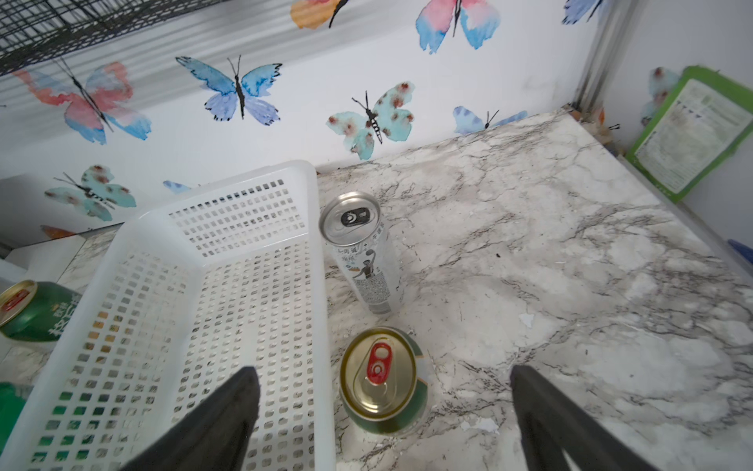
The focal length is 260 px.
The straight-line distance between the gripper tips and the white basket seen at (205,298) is 0.37 metres.
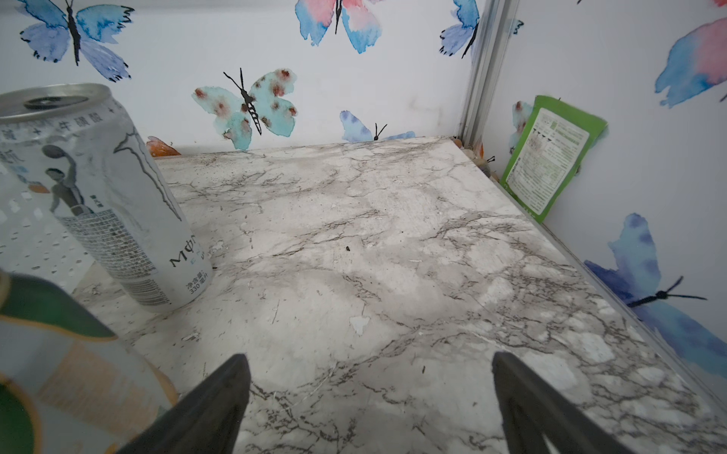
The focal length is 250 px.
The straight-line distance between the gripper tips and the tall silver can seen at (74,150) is 0.17 metres.
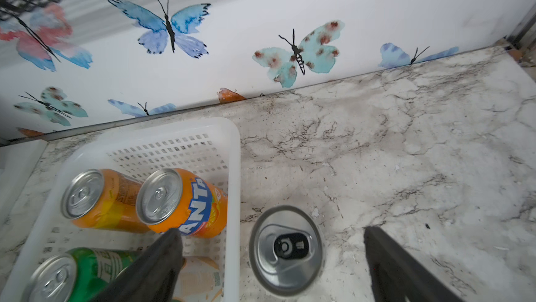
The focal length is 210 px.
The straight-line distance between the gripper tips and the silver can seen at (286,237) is 0.06 metres.
